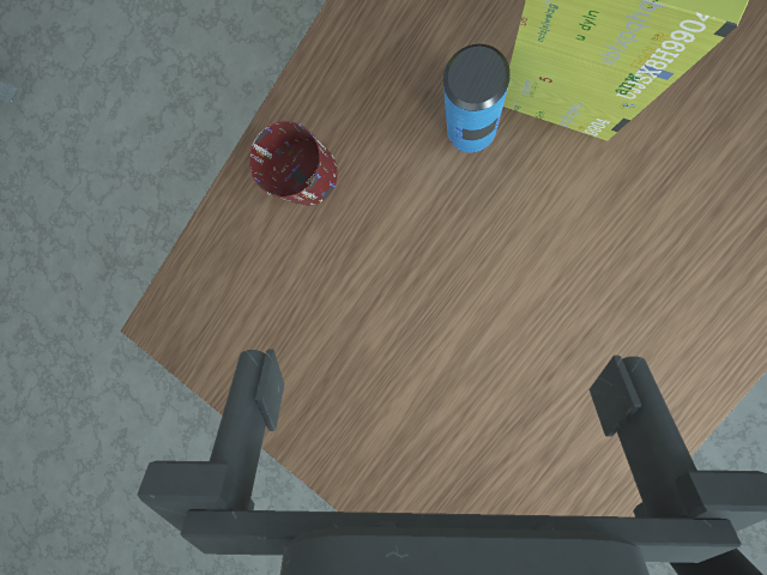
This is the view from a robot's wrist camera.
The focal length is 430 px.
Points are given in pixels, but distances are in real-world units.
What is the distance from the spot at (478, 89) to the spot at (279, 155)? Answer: About 10.0 inches
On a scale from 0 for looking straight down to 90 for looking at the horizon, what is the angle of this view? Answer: About 10°
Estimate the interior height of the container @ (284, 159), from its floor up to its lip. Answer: About 2.3 inches
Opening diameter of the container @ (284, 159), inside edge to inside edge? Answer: About 3.0 inches
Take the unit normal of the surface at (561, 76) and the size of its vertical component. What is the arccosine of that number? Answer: About 90°
